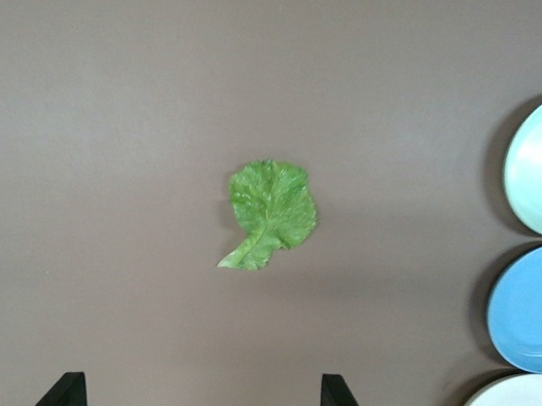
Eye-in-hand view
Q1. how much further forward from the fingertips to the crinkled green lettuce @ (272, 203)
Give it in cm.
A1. Looks like 38.3 cm.

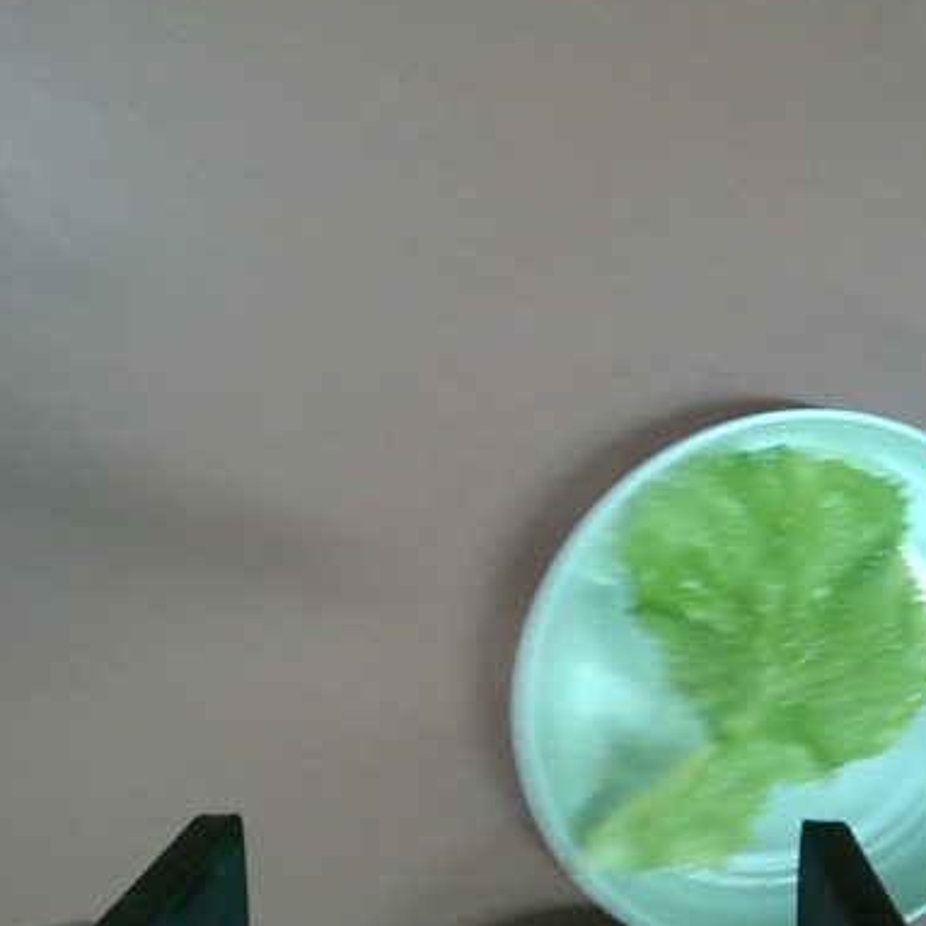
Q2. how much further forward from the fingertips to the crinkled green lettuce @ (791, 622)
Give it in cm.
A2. Looks like 16.4 cm.

